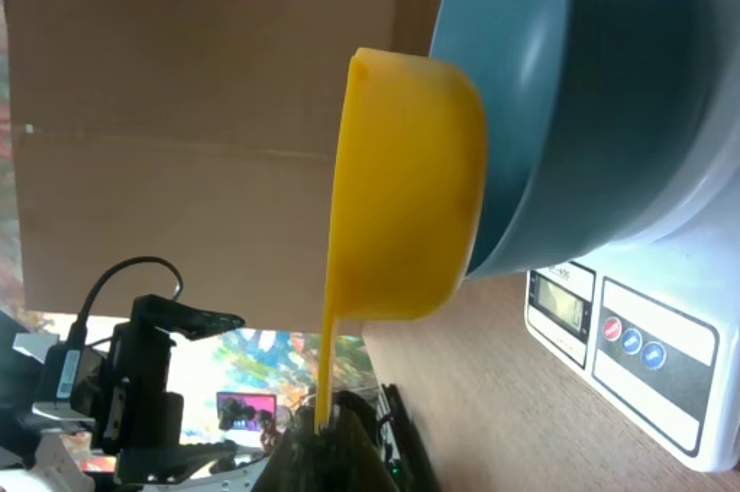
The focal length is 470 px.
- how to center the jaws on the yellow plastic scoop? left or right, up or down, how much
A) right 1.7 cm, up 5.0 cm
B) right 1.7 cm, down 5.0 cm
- A) right 1.7 cm, up 5.0 cm
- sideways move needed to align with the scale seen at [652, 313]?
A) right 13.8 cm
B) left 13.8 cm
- A) right 13.8 cm
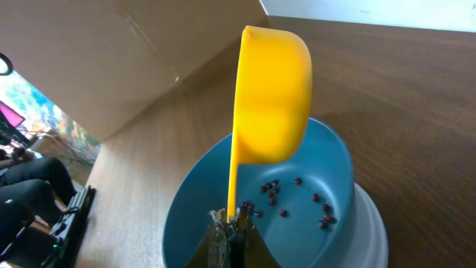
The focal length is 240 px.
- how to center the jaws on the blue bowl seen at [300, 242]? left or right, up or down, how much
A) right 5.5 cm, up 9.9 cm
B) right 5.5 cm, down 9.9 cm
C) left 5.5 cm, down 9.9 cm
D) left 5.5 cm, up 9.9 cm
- B) right 5.5 cm, down 9.9 cm
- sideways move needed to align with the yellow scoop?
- right 1.6 cm
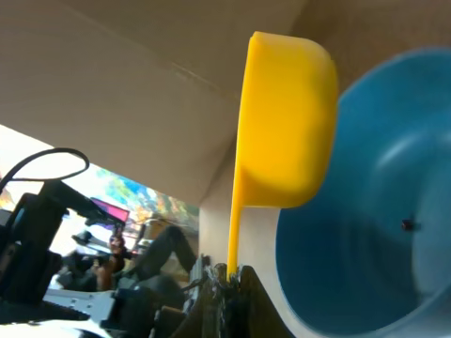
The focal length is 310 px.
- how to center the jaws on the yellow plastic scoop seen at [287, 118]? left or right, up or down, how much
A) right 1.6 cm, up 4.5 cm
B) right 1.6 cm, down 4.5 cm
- A) right 1.6 cm, up 4.5 cm
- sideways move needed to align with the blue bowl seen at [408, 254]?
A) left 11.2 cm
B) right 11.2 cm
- B) right 11.2 cm
